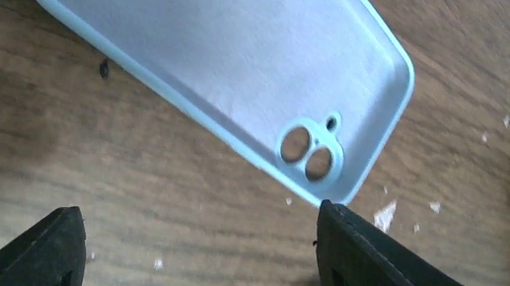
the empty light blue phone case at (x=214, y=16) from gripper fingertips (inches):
2.7
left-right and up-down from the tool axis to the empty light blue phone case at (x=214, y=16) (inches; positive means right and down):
0.2, -1.5
